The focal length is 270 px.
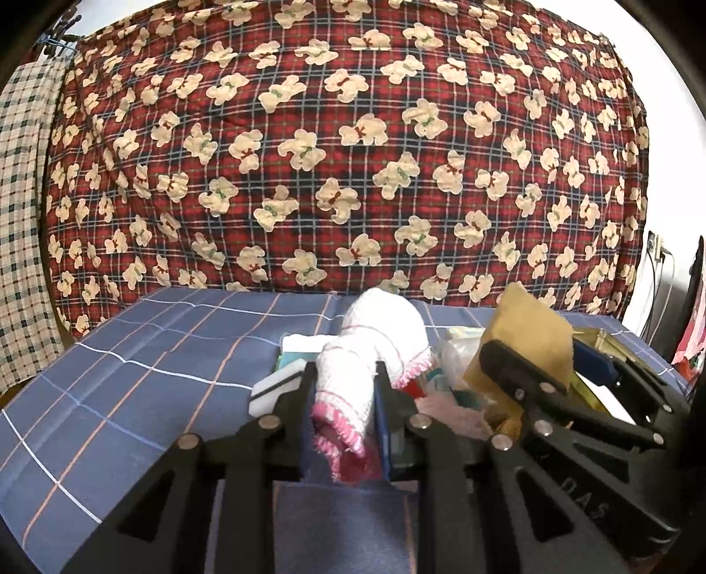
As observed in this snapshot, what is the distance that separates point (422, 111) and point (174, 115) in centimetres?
44.9

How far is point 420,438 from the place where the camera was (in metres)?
0.07

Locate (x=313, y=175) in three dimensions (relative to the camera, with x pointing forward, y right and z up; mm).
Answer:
(395, -52, 203)

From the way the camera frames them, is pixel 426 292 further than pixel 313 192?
Yes

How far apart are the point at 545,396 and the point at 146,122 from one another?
670 mm

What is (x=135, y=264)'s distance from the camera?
1.614ft

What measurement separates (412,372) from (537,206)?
0.51m

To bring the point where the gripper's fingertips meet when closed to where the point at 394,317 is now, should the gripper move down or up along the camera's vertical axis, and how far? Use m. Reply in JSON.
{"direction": "up", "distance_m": 0.027}

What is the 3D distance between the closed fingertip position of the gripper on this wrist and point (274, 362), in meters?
0.18

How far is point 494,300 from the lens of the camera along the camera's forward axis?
509mm

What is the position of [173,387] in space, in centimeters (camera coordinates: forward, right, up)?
(22.9, -17.8, -8.9)

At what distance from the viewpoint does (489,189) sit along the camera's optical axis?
0.41 metres

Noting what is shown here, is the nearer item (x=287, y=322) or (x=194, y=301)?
(x=287, y=322)

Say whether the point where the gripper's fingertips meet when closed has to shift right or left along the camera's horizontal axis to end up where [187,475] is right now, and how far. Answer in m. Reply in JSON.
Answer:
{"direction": "left", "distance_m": 0.041}

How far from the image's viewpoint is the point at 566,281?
48.0 centimetres

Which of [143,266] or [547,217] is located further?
[143,266]

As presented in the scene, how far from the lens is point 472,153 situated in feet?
1.25

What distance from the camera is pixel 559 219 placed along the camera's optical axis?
1.413 ft

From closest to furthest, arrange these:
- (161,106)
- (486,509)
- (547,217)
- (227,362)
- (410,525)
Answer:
(486,509)
(410,525)
(227,362)
(161,106)
(547,217)

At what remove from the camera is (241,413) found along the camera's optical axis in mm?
214

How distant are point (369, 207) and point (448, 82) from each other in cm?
28.2

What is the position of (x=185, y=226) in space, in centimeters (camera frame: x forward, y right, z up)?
(43.4, -30.3, 14.3)

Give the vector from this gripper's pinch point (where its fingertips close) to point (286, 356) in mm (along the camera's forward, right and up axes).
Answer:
(101, -52, -13)

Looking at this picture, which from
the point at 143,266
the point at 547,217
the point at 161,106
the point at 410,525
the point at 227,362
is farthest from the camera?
the point at 143,266

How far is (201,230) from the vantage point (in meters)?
0.44

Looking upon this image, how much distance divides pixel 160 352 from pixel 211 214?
0.26 metres

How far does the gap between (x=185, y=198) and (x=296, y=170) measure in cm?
21.7
